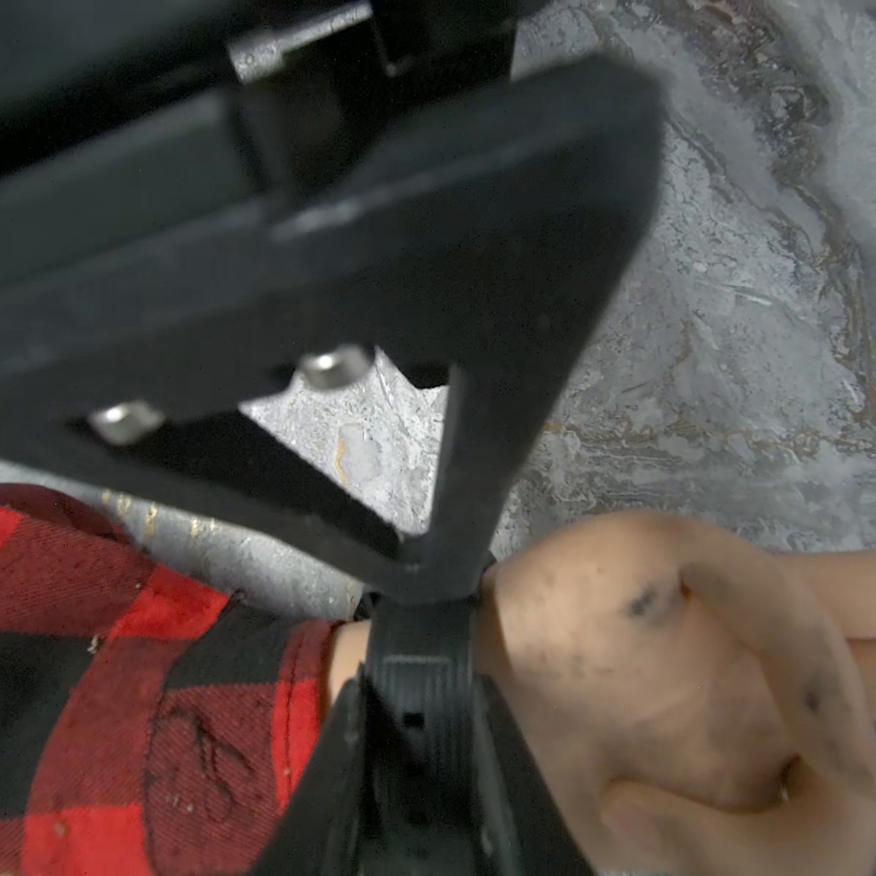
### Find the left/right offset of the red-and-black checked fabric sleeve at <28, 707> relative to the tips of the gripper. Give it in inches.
5 in left

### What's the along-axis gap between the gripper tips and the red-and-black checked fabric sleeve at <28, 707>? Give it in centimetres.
3 cm

